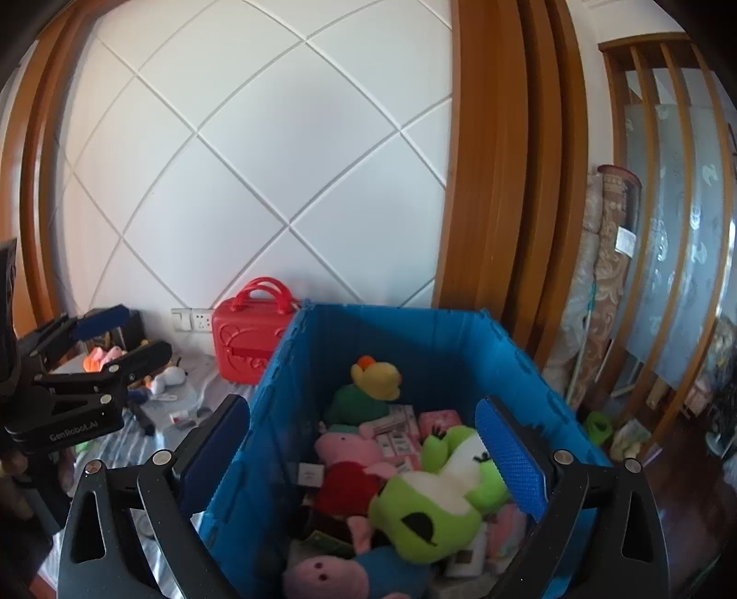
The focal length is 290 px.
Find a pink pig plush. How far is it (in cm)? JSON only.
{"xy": [349, 466], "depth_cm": 39.1}
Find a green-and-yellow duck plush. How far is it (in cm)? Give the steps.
Location: (368, 387)
Edge pixels: (345, 385), (389, 412)
Span in the image = √((389 - 345)² + (412 - 385)²) = 52 px
True span ≈ 11.4 cm
Depth = focal length × true span / span in the image = 290 × 11.4 / 52 = 63.6 cm
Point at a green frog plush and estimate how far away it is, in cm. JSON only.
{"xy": [438, 493], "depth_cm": 24.7}
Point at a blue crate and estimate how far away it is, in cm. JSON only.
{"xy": [400, 332], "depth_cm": 61.8}
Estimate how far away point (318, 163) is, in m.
0.69
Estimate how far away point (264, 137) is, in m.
0.64
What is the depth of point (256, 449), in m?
0.25
